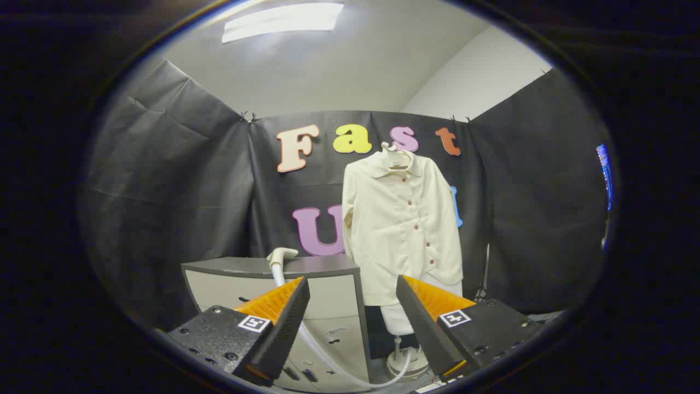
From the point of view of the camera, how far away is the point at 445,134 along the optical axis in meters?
1.098

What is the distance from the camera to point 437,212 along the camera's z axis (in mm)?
588

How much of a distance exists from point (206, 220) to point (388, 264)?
74.8cm

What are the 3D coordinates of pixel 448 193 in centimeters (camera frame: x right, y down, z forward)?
(36.4, -4.5, 61.6)

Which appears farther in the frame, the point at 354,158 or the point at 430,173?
the point at 354,158

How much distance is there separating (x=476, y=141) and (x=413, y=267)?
1.222 m

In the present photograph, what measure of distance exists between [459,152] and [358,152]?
0.737m

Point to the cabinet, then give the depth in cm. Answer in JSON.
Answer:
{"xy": [322, 299], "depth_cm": 36.4}

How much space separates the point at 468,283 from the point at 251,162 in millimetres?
1604

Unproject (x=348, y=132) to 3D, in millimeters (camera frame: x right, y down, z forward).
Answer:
(-34, -524, 1053)

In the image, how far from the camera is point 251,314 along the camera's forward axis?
74 mm

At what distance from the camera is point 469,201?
39.29 inches

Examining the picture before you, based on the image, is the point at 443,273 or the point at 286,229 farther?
the point at 286,229

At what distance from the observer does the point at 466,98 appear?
1.060 meters

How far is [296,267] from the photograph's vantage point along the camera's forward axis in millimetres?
420

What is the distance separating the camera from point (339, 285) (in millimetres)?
385

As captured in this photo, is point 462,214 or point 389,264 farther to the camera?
point 462,214

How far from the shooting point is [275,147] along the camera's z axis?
979 mm
